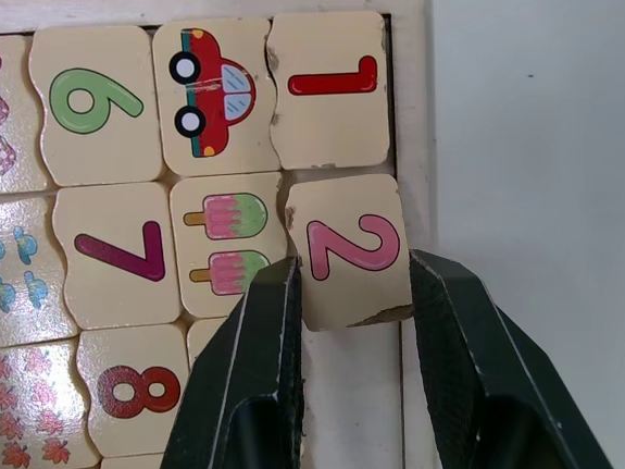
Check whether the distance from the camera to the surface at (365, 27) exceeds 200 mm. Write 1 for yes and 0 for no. 0
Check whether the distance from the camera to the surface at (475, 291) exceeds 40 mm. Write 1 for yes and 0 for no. 1
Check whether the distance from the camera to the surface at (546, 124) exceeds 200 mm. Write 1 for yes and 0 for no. 0
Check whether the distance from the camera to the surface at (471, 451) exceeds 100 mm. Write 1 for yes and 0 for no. 0
